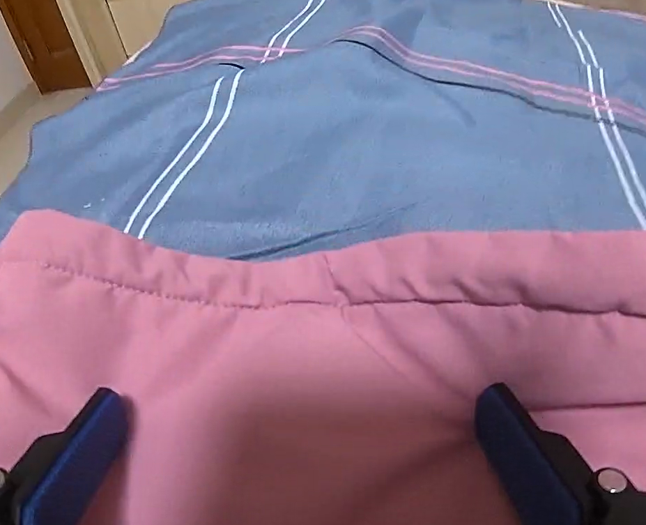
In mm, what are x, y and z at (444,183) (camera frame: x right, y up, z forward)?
(71, 46, 238)

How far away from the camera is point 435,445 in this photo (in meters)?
0.106

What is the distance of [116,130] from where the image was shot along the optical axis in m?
0.313

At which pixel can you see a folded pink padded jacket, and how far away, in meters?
(297, 358), 0.120 meters

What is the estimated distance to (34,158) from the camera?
334 mm

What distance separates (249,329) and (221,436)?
0.033 metres

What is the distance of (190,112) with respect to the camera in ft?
0.987

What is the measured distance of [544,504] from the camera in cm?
7.0

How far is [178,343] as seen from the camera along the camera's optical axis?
12.2 cm

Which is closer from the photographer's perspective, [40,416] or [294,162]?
[40,416]

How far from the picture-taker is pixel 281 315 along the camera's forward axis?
0.128 meters

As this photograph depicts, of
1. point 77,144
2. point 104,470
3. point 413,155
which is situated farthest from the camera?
point 77,144

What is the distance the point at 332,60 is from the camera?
0.307 meters

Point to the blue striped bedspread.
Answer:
(367, 155)

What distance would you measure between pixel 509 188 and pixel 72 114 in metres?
0.387

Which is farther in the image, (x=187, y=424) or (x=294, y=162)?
(x=294, y=162)

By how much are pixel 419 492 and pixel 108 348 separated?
0.099m

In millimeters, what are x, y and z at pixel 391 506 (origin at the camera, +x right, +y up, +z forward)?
(18, -61, 95)

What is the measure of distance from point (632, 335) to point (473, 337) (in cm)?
5.5
